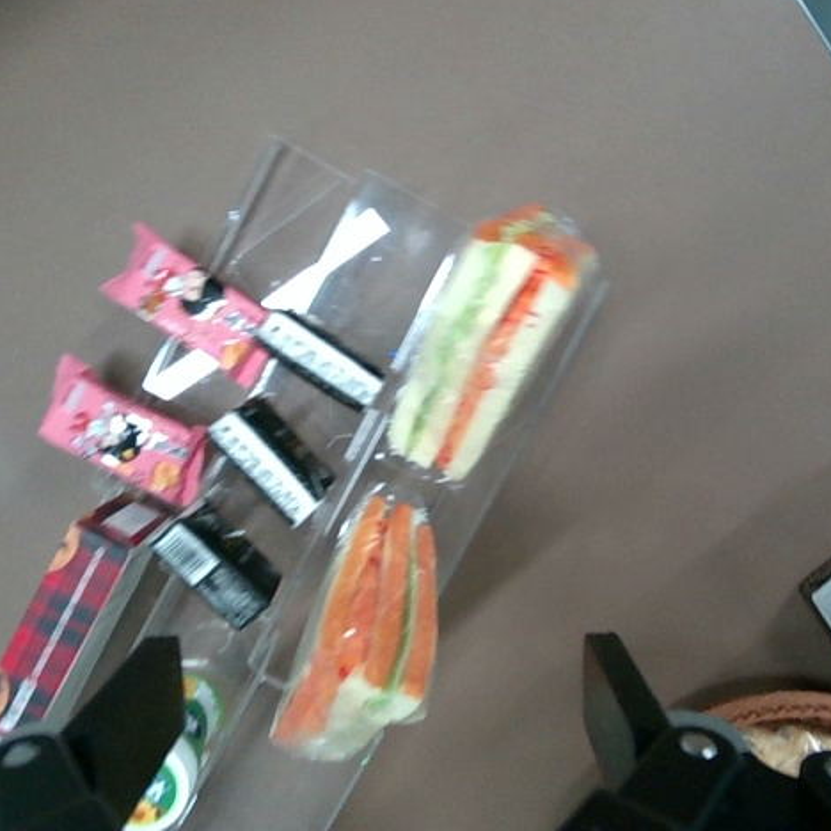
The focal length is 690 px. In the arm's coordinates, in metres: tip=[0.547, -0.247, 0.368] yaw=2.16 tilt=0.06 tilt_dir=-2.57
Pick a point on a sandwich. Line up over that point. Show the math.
Sandwich: pixel (489, 356)
Going straight down, the gripper lands at: (417, 472)
Error right in the image ≈ 0.036 m
Error up in the image ≈ 0.065 m
Image right, in the arm's axes = (cos(yaw), sin(yaw)) = (cos(2.16), sin(2.16)) = (-0.556, 0.831)
Image up, in the arm's axes = (-sin(yaw), cos(yaw)) = (-0.831, -0.556)
Move = error right × image right + error up × image up = 0.036 × (-0.556, 0.831) + 0.065 × (-0.831, -0.556) = (-0.074, -0.006) m
New position = tip + move = (0.547, -0.247) + (-0.074, -0.006) = (0.473, -0.253) m
Length of the move = √((-0.074)² + (-0.006)²) = 0.074 m
Lined up before the move (within 0.02 m)? 0.074 ≥ 0.02, so no
